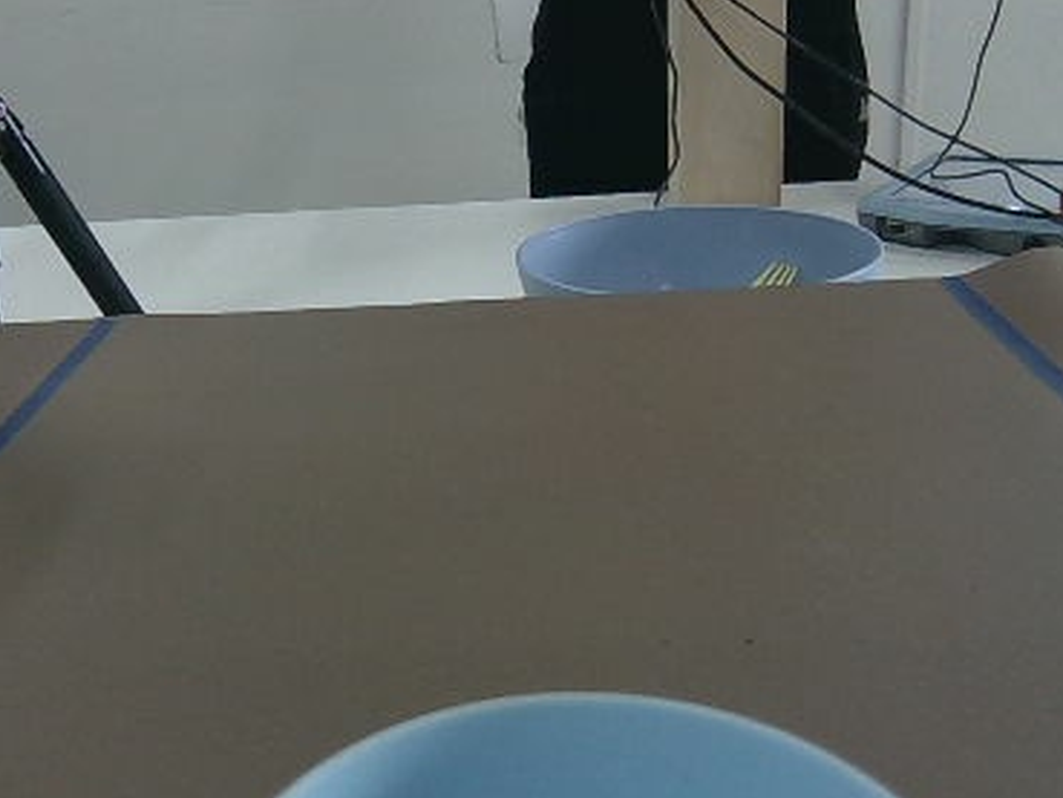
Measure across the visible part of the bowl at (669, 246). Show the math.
Physical span ~ 19.7 cm
Edge pixels: (516, 256), (876, 241)
Span in pixels = sqrt((876 - 516)**2 + (256 - 241)**2) = 360 px
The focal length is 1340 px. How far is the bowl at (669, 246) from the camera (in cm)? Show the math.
Depth = focal length * physical span / span in pixels = 1340 * 19.7 / 360 = 73.3 cm
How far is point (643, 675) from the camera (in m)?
0.336
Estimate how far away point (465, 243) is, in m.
1.153
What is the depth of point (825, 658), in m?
0.339
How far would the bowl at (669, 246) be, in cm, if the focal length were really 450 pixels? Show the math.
Depth = focal length * physical span / span in pixels = 450 * 19.7 / 360 = 24.6 cm
